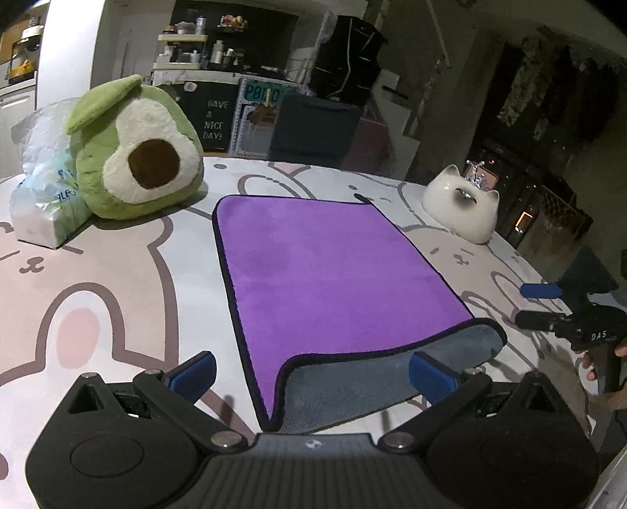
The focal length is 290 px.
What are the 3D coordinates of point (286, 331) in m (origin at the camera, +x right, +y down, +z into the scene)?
(-0.022, 0.039, 0.245)

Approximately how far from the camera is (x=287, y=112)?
1.006 metres

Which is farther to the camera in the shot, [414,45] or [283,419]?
[414,45]

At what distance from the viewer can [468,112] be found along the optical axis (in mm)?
2332

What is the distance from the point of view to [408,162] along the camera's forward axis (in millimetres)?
2400

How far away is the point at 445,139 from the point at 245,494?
341.8 cm

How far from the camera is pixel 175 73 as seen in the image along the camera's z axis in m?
1.365

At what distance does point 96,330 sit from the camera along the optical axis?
19.2 centimetres

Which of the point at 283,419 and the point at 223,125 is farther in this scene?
the point at 223,125

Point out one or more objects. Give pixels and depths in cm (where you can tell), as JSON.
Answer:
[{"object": "grey underside", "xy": [376, 372], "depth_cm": 22.2}, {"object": "purple towel", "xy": [333, 266], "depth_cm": 33.6}, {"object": "white cat-shaped ornament", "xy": [463, 208], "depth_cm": 52.0}, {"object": "green avocado plush", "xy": [137, 157], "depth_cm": 26.6}, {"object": "plastic pack", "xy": [43, 204]}, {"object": "dark chair", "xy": [314, 129], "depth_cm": 111.6}]

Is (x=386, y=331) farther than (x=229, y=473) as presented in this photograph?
Yes

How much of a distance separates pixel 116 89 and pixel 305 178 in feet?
1.246

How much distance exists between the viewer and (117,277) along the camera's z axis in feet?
0.783

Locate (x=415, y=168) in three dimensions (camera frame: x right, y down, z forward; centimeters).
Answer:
(120.2, -136.4, 305.6)

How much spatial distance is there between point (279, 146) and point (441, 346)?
109.2 centimetres

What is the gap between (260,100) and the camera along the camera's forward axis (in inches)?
65.33

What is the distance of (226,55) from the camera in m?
1.411
